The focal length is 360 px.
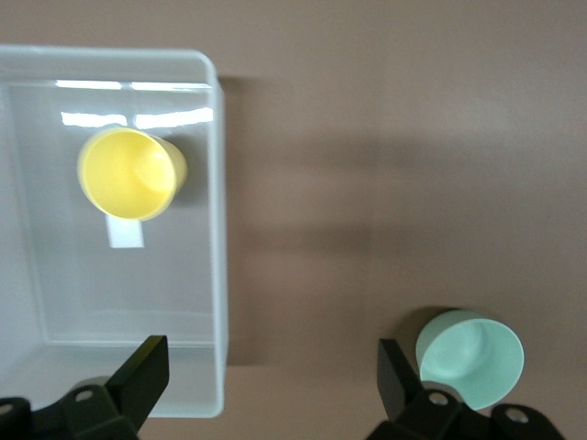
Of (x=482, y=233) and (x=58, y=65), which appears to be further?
(x=482, y=233)

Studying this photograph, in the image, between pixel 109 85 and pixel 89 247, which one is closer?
pixel 109 85

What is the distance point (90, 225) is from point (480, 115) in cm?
43.7

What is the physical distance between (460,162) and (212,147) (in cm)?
26.9

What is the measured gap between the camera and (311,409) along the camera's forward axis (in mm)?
457

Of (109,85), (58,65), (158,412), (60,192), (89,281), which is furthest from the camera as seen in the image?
(89,281)

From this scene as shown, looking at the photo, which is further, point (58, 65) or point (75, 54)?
point (58, 65)

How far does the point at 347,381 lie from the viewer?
0.449m

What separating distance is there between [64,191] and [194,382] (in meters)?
0.247

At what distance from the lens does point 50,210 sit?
382 millimetres

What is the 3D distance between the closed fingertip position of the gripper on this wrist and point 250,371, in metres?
0.305

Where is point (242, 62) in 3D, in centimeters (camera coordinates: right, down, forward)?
(-5.4, -16.1, 35.4)

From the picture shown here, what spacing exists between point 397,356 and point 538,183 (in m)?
0.365

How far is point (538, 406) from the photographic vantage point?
18.54 inches

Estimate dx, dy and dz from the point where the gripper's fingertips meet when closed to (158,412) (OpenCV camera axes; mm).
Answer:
(-120, 116, 167)

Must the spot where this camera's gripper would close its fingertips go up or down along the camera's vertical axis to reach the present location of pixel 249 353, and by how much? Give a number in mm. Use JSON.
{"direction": "down", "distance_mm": 96}

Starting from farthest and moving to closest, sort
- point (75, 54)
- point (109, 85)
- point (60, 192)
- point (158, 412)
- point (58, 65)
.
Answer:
point (60, 192), point (109, 85), point (158, 412), point (58, 65), point (75, 54)

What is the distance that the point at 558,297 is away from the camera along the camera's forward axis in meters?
0.432

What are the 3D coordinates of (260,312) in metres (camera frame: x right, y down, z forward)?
(-0.042, 0.104, 0.421)

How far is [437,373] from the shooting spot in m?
0.450

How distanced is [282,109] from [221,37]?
0.299 ft

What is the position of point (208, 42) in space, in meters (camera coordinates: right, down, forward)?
(-0.087, -0.179, 0.348)

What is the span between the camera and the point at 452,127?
37.7 cm

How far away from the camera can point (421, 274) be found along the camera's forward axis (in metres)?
0.417

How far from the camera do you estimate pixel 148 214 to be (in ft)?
1.000

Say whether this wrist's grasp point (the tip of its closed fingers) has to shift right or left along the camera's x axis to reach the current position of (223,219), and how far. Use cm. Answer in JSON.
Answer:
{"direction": "left", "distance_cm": 6.9}

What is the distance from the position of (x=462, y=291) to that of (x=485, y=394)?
0.126m
